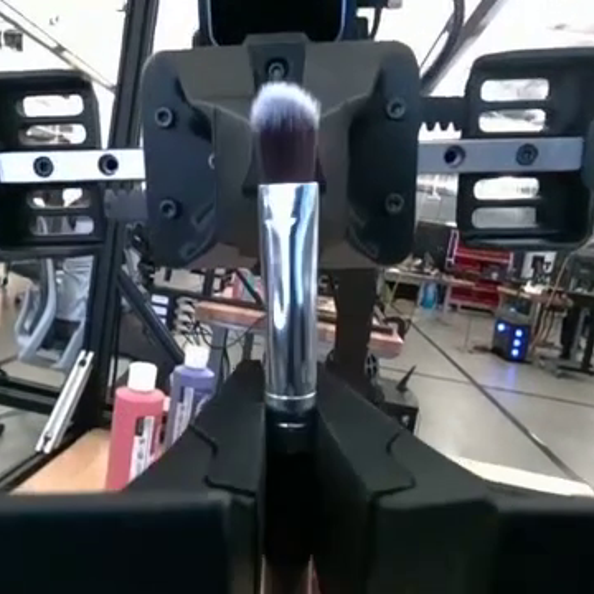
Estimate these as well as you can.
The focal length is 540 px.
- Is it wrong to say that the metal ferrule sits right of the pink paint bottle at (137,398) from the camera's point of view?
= no
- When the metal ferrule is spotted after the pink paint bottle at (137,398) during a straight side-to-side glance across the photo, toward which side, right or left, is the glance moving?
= right
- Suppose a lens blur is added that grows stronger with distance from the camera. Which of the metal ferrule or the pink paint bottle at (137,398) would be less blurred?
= the metal ferrule
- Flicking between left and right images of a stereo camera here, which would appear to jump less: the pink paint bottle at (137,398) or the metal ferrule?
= the pink paint bottle
